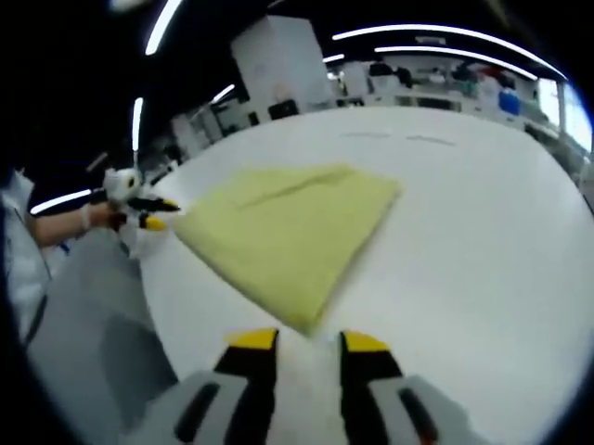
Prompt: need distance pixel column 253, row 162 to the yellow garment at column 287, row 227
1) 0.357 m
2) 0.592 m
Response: 1) 0.357 m

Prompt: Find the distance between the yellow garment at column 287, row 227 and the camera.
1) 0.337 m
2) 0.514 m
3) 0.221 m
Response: 3) 0.221 m

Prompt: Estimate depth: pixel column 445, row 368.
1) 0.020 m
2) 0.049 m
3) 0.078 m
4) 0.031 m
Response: 3) 0.078 m

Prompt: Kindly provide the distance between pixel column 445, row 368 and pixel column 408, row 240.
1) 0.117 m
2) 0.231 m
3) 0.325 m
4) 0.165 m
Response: 1) 0.117 m

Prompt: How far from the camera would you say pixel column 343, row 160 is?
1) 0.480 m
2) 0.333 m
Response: 2) 0.333 m

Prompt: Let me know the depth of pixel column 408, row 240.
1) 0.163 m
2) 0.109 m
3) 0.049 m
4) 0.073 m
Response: 1) 0.163 m

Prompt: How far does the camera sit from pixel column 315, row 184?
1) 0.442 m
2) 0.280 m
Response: 2) 0.280 m

